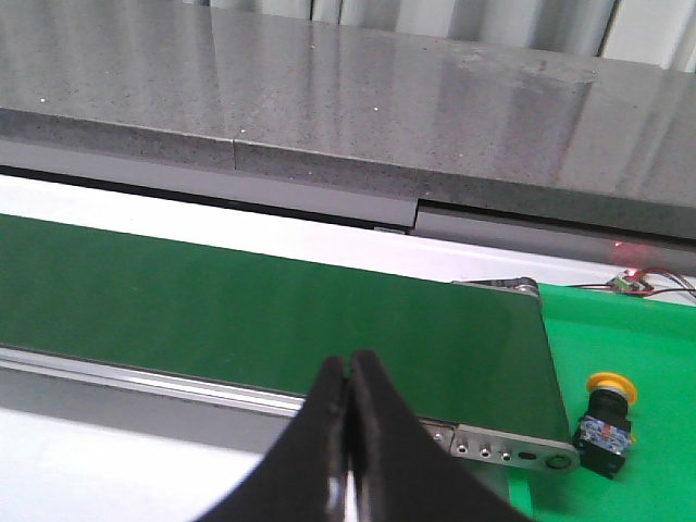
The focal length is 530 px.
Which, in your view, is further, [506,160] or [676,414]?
[506,160]

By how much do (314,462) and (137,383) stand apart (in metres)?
0.34

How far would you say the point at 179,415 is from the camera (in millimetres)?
422

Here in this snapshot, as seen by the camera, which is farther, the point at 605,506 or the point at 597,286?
the point at 597,286

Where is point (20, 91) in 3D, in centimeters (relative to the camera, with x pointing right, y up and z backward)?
(-40.0, 19.3, -66.6)

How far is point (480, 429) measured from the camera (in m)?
0.35

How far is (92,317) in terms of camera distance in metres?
0.40

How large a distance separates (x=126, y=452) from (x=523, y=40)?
107.4cm

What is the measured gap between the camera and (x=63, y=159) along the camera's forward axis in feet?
2.17

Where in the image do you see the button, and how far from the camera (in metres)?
(604,419), 0.412 metres

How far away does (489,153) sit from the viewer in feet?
2.11

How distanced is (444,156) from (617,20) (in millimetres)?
691

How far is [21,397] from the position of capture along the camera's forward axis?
1.387 feet

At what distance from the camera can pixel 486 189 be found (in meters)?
0.60

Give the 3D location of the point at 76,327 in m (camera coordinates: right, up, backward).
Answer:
(-0.195, -0.058, -0.393)

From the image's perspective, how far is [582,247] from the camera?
0.64 metres

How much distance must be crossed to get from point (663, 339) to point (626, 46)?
777 millimetres

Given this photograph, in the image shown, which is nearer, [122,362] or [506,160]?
[122,362]
